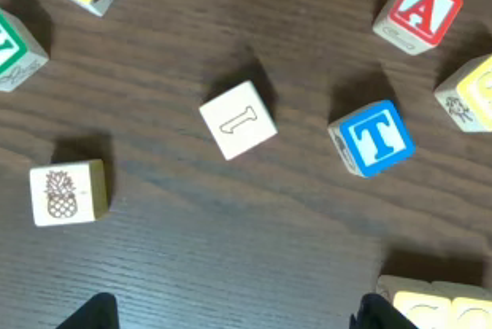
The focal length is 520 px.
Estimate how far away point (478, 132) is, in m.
0.290
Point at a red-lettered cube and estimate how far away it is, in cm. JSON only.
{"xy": [424, 5], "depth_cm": 25.9}
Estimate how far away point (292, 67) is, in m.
0.289
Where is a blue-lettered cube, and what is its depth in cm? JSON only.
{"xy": [372, 139], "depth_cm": 26.0}
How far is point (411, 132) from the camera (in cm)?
29.0
